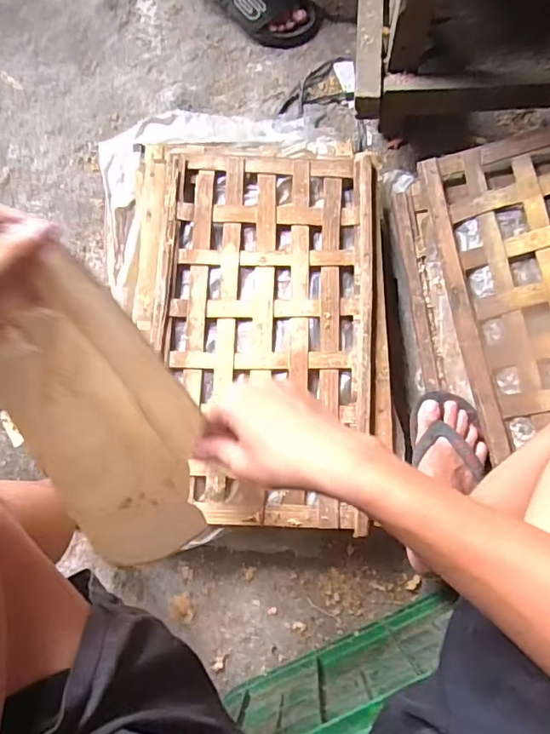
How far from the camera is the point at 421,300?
2.444 ft

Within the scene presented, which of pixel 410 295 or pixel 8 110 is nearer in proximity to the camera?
pixel 410 295

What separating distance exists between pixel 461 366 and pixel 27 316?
56.8 cm

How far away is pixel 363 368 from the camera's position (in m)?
0.699

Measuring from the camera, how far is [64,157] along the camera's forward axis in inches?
34.13

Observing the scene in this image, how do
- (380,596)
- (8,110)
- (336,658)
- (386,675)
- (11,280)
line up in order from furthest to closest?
(8,110), (380,596), (336,658), (386,675), (11,280)

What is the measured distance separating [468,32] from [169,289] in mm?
682

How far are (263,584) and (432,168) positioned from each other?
635 mm

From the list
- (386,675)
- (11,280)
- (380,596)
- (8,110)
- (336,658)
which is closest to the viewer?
(11,280)

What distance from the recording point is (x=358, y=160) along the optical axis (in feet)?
2.464

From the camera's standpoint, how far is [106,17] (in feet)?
2.982

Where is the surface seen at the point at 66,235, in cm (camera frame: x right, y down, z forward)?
(-33.2, -21.0, 84.3)

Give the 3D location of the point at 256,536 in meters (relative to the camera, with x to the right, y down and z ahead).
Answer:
(-0.025, 0.228, 0.710)

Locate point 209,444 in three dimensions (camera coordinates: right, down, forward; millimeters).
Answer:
(-47, 56, 383)

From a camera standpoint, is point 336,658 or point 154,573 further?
point 154,573

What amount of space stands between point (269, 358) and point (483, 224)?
13.55 inches

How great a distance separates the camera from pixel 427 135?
34.80 inches

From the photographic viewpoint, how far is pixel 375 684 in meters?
0.536

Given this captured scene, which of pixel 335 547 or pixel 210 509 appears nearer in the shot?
pixel 210 509

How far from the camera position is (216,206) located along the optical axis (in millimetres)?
753

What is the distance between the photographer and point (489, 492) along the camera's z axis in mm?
460

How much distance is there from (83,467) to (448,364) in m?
0.520

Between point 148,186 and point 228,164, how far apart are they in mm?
120
